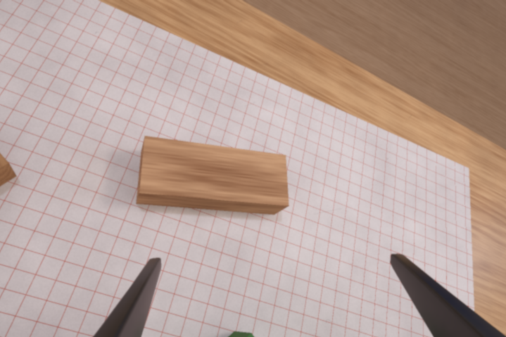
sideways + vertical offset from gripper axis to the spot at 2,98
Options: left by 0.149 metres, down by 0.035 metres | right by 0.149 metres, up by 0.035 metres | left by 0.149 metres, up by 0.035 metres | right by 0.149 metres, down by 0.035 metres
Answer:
left by 0.149 metres, up by 0.035 metres
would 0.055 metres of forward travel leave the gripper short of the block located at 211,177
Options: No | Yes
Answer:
Yes
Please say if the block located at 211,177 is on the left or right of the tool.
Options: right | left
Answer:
left
